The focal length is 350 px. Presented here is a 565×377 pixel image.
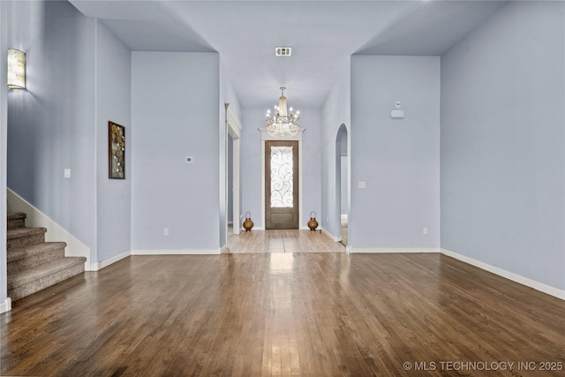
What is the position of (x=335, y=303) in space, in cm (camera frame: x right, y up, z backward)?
(47, -104, -312)

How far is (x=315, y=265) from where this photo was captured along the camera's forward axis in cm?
470

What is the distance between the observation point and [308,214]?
9250mm

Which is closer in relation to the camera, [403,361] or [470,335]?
[403,361]

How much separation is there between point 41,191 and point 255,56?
12.1 feet

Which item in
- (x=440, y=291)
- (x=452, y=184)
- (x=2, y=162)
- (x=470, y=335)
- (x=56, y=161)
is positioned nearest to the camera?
(x=470, y=335)

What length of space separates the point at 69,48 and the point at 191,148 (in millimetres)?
2060

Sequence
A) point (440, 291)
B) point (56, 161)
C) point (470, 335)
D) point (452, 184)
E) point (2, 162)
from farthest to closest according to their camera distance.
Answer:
point (452, 184) > point (56, 161) > point (440, 291) > point (2, 162) > point (470, 335)

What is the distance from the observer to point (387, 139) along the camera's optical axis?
5.73 meters

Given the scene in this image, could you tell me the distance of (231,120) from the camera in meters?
7.01

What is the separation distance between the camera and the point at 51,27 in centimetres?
446

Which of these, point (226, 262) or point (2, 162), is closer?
point (2, 162)

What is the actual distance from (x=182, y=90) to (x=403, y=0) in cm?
346

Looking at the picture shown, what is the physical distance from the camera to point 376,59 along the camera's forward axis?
5.76 m

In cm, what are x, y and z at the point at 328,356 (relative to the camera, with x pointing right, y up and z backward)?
(28, -102, -211)

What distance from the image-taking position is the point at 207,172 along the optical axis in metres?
5.58

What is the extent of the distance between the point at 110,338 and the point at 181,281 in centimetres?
154

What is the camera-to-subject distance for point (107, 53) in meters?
4.77

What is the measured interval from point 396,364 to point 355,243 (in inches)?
146

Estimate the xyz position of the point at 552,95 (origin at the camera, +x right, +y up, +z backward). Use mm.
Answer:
(2695, 926, -3453)

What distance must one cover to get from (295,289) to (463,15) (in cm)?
397

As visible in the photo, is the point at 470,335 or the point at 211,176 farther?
the point at 211,176

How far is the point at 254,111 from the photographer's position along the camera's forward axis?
9305mm
